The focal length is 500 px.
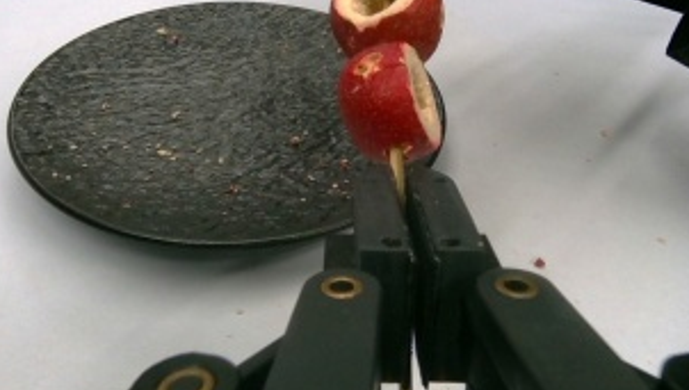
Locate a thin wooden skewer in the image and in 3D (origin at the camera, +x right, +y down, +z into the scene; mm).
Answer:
(398, 174), at (12, -5, 115)

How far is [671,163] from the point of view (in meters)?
0.28

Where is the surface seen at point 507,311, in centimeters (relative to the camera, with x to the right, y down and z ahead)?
(2.1, 1.5, 6.5)

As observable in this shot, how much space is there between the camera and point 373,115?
123 mm

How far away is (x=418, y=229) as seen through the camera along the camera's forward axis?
0.290 feet

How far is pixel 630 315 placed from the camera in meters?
0.20

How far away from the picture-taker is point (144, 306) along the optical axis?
7.25 inches

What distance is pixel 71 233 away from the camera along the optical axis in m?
0.20

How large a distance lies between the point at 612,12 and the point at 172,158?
0.40m

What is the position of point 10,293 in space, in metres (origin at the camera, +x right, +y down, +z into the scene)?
(-0.123, 0.036, 0.183)

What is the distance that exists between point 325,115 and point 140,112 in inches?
3.67

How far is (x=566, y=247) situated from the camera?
0.22m

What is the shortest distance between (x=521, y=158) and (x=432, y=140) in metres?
0.16

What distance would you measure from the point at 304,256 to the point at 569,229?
0.12 m

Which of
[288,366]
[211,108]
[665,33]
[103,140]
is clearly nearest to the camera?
[288,366]

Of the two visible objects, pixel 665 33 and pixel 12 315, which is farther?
pixel 665 33

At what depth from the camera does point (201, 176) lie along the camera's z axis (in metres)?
0.22

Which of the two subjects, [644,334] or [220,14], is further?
[220,14]
